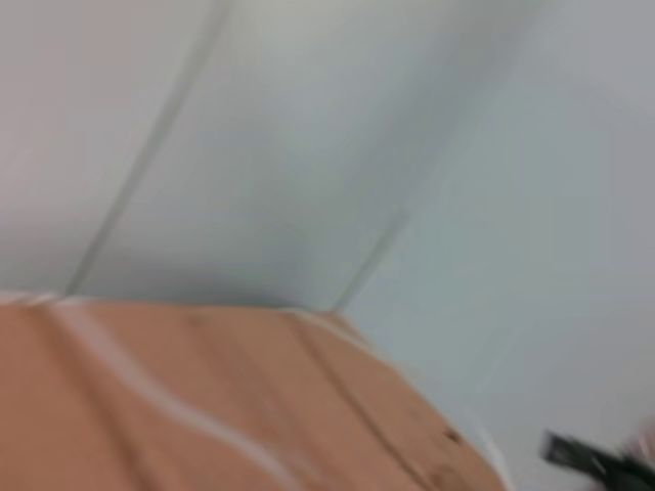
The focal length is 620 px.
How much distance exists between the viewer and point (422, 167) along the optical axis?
808mm

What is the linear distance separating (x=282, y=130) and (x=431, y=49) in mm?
199

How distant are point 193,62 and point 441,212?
36.8 centimetres

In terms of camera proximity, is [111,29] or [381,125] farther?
[381,125]

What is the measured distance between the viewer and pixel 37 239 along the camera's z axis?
2.096ft

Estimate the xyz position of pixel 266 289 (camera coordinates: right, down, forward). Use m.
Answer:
(-0.071, 0.055, 0.817)

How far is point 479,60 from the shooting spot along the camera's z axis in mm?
762

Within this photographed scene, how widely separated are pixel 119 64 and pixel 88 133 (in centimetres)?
7.3

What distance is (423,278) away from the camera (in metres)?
0.826

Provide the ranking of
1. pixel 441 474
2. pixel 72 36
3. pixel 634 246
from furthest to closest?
pixel 634 246, pixel 72 36, pixel 441 474

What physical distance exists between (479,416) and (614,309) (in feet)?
0.681

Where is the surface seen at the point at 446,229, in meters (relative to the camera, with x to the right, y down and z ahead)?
(0.164, -0.024, 0.810)

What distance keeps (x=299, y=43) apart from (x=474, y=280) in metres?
0.363

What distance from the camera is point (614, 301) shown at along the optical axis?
707 mm

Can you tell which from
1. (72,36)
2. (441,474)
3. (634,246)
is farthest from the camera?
(634,246)

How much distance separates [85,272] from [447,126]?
1.534ft

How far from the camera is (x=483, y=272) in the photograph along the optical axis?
2.582 feet

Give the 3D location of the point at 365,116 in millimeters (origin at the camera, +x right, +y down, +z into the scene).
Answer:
(53, -156, 737)

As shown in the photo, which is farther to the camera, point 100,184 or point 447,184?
point 447,184

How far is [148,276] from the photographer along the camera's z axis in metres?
0.731

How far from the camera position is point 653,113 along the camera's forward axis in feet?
2.257

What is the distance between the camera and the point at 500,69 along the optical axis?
2.526 feet

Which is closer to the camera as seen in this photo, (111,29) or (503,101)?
(111,29)
